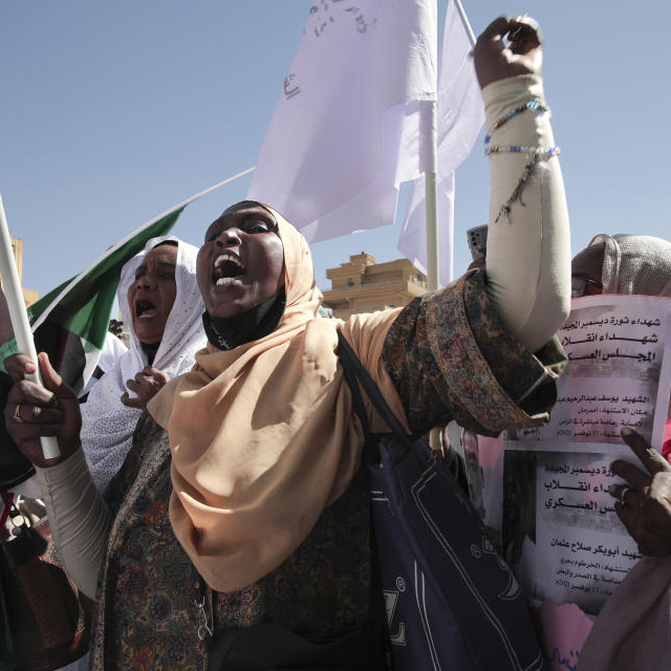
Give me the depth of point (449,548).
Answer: Approx. 34.2 in.
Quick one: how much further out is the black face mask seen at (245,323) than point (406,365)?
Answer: Approx. 7.5 in.
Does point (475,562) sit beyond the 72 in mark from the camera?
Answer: No.
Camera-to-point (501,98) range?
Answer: Approx. 33.8 in.
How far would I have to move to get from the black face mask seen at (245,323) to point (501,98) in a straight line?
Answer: Approx. 18.5 in.
